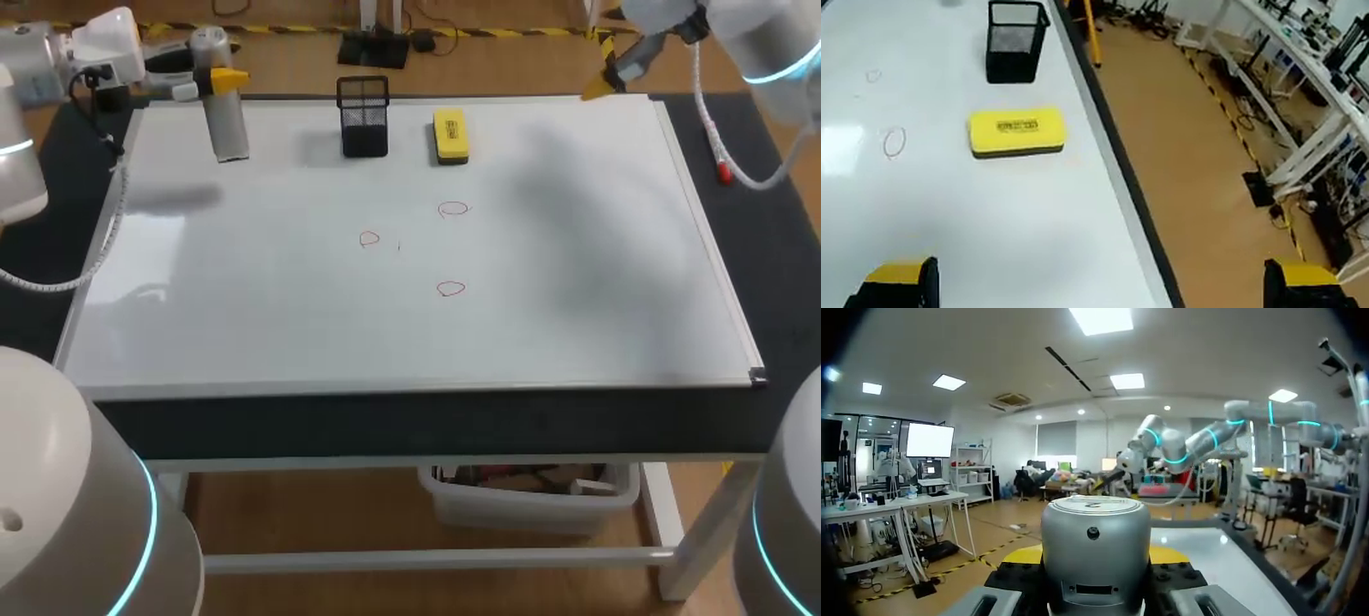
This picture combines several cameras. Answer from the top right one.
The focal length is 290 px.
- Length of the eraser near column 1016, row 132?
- roughly 4.3 inches
